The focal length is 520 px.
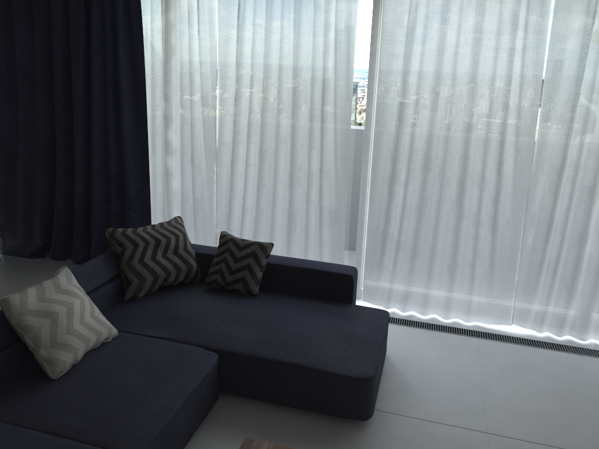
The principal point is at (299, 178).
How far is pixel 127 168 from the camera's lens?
4416 millimetres

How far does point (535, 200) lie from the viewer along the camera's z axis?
364cm

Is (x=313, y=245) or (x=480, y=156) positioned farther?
(x=313, y=245)

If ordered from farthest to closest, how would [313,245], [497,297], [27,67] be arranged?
[27,67] > [313,245] > [497,297]

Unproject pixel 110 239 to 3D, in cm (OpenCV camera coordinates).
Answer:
(-124, 40, 340)

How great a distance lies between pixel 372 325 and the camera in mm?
3197

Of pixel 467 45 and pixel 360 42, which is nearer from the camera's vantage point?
pixel 467 45

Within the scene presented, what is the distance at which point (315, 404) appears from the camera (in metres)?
2.76

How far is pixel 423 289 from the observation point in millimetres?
3967

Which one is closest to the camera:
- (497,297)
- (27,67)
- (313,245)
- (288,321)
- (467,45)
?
(288,321)

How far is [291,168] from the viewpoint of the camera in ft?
13.4

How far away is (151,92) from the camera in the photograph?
4313mm

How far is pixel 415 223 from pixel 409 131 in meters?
0.69

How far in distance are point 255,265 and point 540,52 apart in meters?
2.38

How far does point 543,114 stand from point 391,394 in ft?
6.87

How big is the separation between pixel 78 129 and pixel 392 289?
2.96m

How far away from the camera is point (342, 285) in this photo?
349 centimetres

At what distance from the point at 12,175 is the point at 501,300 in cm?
438

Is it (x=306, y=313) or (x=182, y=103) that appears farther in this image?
(x=182, y=103)

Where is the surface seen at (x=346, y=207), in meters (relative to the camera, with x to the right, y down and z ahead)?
(0.37, 0.23, 4.06)

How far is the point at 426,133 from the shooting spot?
3.73 metres

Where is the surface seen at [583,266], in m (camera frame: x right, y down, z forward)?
(2.00, 0.62, 3.64)

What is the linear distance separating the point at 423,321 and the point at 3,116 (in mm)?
4029
